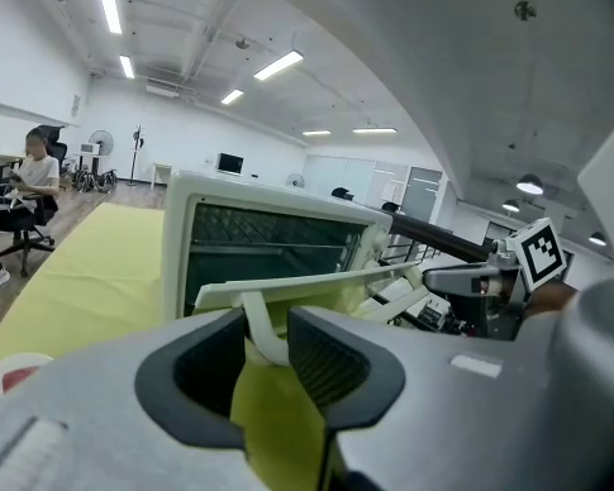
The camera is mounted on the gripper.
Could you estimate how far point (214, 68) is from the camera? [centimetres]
311.5 cm

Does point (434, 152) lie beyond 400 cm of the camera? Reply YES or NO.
NO

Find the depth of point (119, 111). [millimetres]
2707 mm

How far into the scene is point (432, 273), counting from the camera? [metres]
0.253 m

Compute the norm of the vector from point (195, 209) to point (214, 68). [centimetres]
558.6 cm

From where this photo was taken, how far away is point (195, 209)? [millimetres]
174 mm

